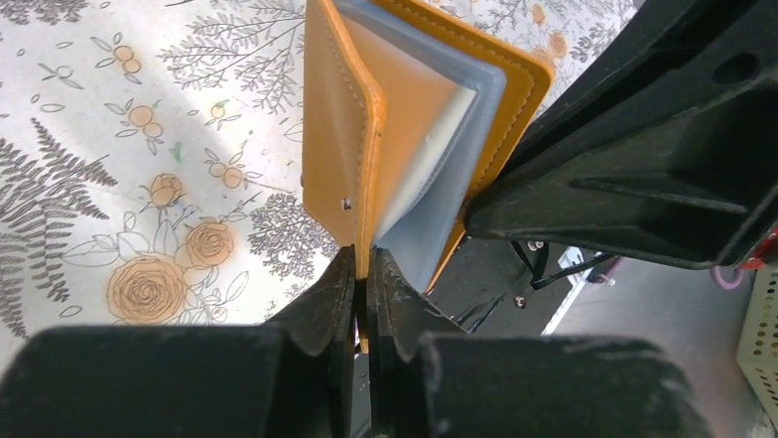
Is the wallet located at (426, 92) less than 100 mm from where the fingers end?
Yes.

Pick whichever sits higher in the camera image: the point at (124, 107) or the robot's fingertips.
The point at (124, 107).

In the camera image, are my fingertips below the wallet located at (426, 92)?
Yes.

